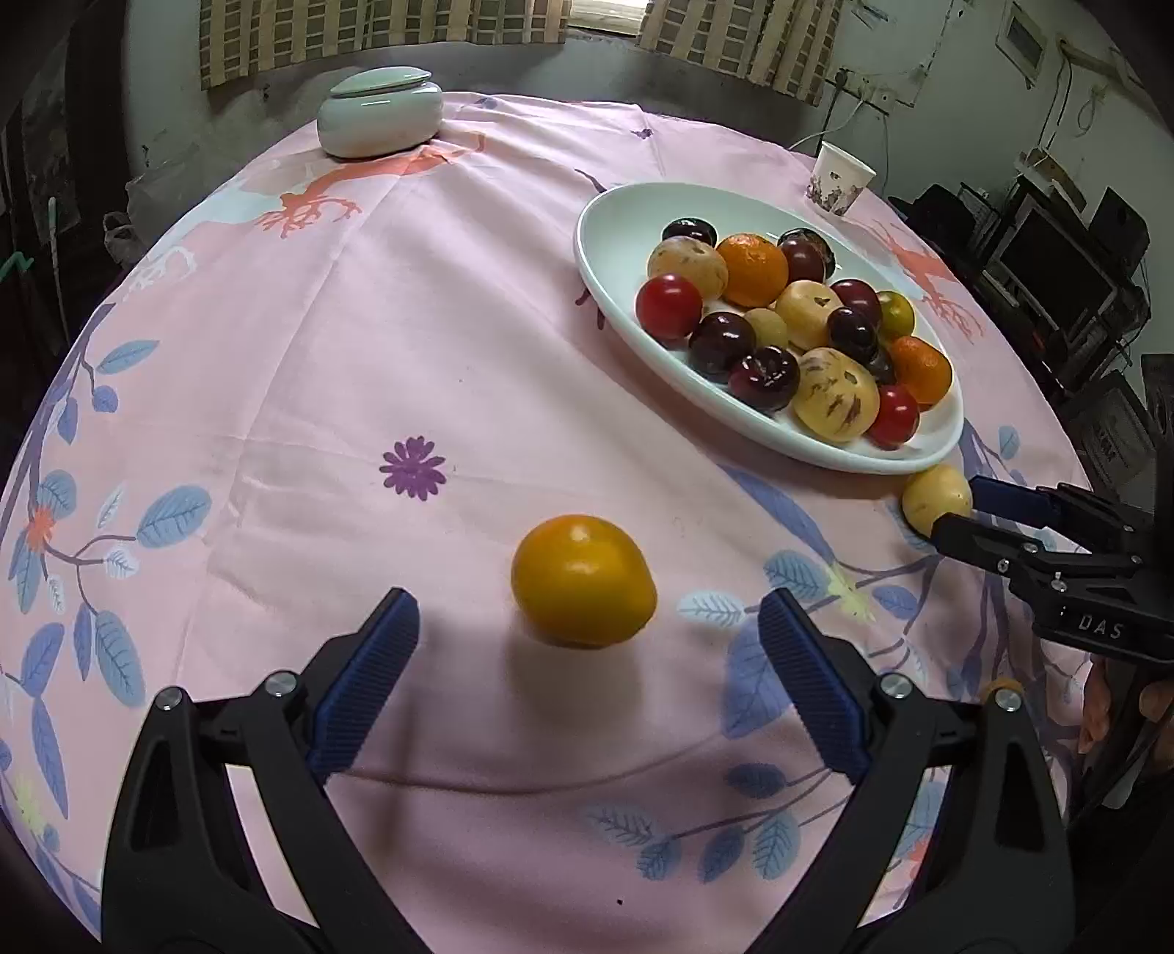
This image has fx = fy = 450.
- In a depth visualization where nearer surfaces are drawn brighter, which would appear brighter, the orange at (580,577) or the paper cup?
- the orange
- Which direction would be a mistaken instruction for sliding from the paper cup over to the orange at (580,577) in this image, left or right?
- right
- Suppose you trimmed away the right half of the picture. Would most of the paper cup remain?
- no
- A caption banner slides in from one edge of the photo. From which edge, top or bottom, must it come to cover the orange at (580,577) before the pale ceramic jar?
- bottom
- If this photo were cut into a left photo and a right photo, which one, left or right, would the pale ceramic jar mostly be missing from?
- right
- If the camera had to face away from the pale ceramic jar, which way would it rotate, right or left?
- right
